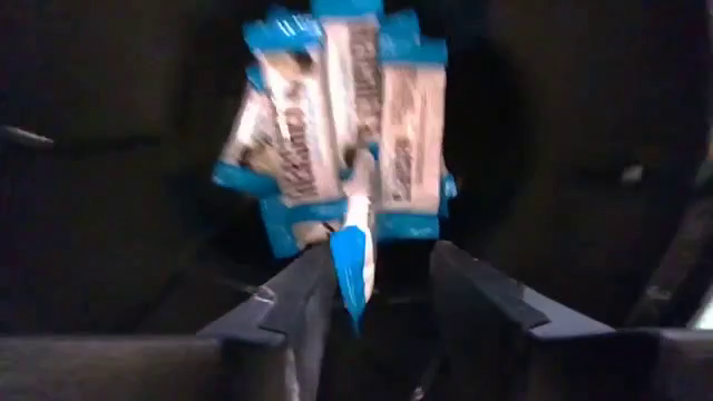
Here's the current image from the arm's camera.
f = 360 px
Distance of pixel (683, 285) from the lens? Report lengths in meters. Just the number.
0.090
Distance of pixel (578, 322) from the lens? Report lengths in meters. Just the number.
0.062
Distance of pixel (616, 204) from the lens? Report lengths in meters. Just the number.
0.105
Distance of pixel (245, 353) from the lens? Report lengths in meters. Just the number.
0.039
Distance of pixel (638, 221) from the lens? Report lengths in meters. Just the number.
0.100
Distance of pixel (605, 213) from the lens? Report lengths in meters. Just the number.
0.109
